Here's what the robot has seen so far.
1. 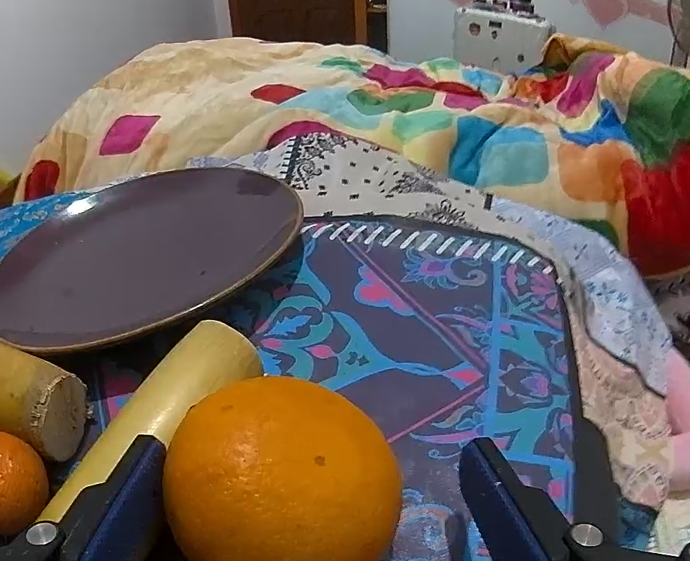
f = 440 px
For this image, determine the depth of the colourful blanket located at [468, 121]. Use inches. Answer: About 19.9 inches.
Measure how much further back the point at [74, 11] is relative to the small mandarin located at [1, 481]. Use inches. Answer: Around 46.8 inches deeper.
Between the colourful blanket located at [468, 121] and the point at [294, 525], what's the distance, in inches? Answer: ~20.3 inches
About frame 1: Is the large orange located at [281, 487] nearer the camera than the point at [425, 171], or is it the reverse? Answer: The large orange located at [281, 487] is nearer the lens.
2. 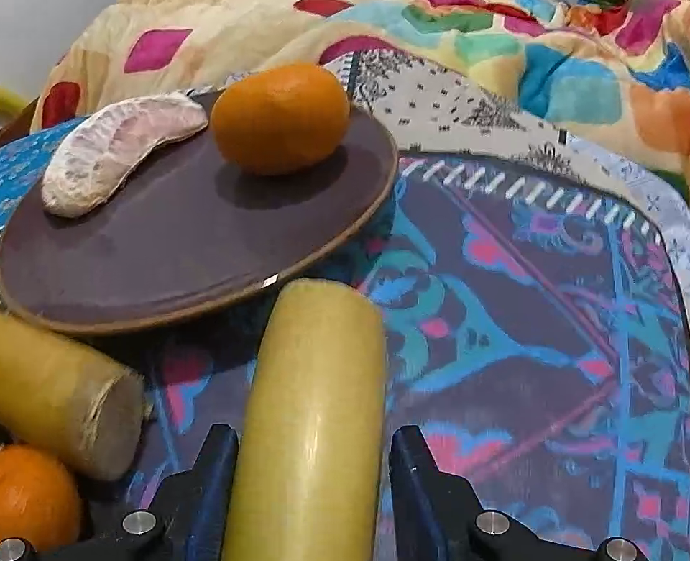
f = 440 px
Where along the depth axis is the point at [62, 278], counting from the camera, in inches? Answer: That's 6.4 inches.
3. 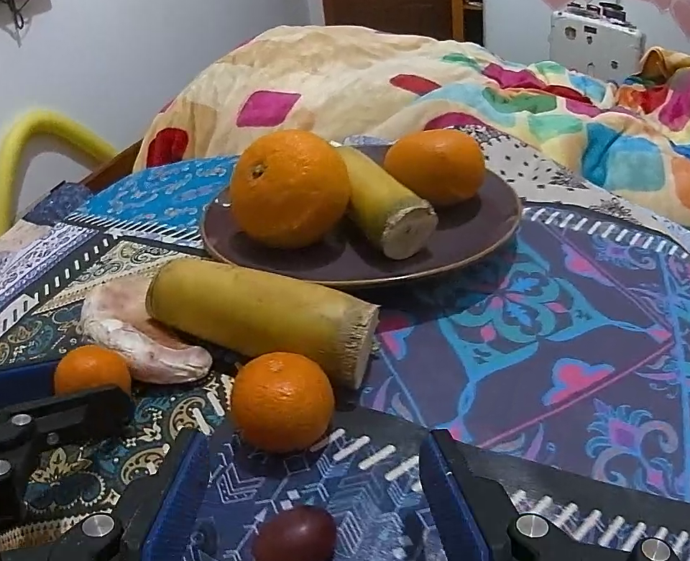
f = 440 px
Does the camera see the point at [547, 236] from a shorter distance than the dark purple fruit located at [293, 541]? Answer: No.
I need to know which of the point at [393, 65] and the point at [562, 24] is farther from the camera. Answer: I'd go with the point at [562, 24].
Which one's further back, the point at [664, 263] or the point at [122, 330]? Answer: The point at [664, 263] is farther.
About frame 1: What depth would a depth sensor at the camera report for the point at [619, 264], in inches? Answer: Around 15.7 inches.
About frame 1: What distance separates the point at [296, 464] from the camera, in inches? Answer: About 3.5 inches.
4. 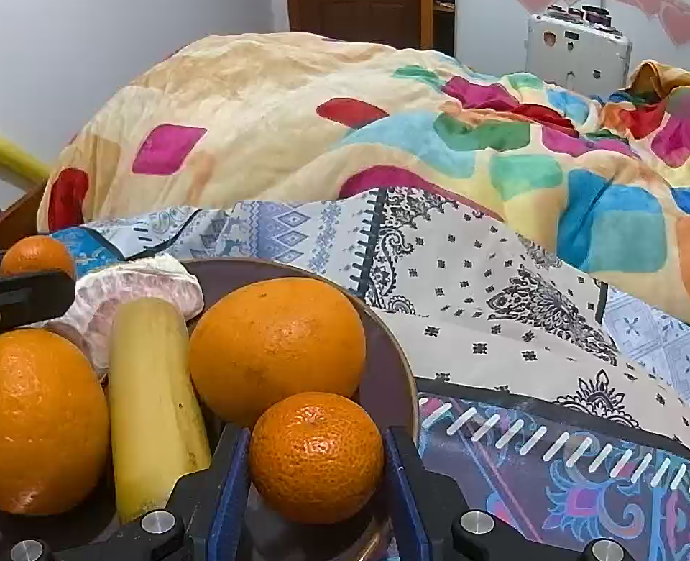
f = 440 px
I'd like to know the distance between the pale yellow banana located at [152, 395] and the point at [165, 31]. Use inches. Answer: The distance is about 75.9 inches.
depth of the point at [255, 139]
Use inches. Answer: I'd say 18.6 inches.
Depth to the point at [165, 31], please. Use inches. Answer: The point at [165, 31] sits about 61.5 inches away.
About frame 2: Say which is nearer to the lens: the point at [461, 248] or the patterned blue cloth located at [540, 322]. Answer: The patterned blue cloth located at [540, 322] is the nearer one.
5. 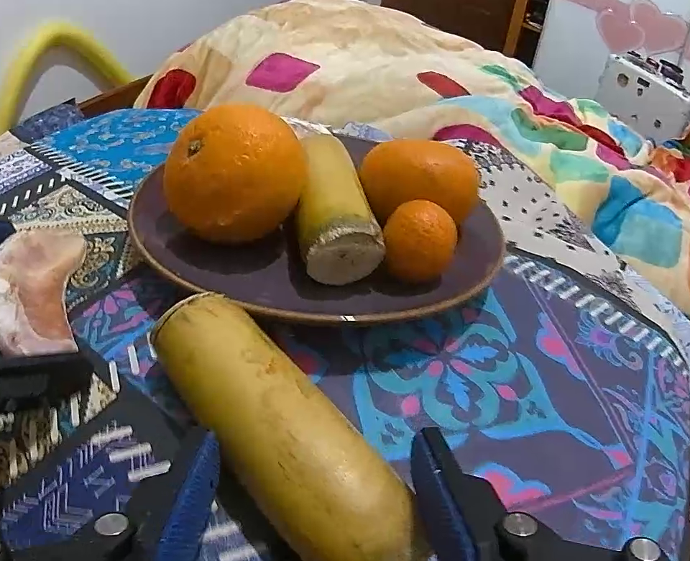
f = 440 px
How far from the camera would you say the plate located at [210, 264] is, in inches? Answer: It's 7.6 inches away.
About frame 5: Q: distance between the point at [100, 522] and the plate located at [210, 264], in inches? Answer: Just about 5.5 inches.
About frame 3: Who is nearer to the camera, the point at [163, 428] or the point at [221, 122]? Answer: The point at [163, 428] is closer to the camera.
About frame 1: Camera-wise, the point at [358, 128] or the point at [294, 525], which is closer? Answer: The point at [294, 525], I think.
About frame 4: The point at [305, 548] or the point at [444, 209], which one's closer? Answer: The point at [305, 548], I think.
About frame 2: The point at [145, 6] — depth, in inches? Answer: It's 22.0 inches away.
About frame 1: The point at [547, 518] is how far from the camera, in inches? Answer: Roughly 2.8 inches.
